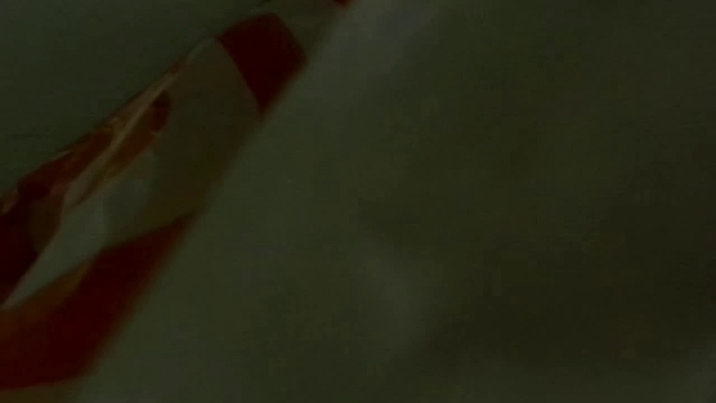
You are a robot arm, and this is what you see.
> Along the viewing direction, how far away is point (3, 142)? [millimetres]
171 mm
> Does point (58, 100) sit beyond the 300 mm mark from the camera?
no
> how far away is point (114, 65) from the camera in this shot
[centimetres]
19.0 cm
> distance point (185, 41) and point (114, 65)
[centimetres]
3.4 cm
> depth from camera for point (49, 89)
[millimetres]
181 mm
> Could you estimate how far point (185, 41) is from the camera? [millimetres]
200 mm
